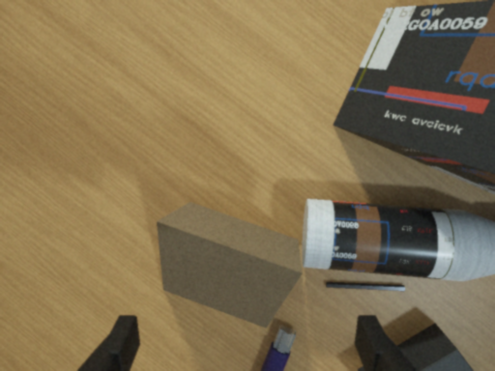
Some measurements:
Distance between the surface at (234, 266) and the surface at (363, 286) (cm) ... 10.1 centimeters
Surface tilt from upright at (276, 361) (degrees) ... 89°
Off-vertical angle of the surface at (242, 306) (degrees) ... 48°
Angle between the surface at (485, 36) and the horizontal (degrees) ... 50°
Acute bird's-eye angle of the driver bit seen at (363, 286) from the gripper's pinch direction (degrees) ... 0°
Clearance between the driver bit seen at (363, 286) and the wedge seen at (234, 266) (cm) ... 2.8 centimeters
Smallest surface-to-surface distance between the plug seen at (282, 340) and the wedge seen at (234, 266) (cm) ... 0.8 centimeters
